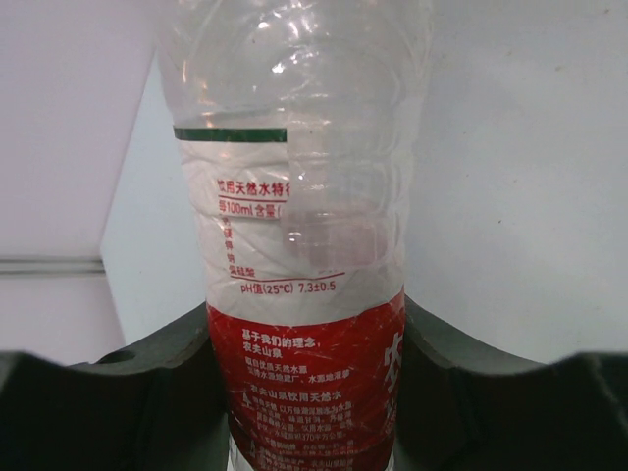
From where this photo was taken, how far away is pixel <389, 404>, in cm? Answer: 9.1 cm
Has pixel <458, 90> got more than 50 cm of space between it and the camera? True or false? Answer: false
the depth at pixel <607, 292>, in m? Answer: 0.175 m
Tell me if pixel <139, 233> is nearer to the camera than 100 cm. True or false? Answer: true
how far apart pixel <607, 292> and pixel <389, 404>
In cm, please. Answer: 14.4 cm
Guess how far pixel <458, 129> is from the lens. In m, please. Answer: 0.232 m
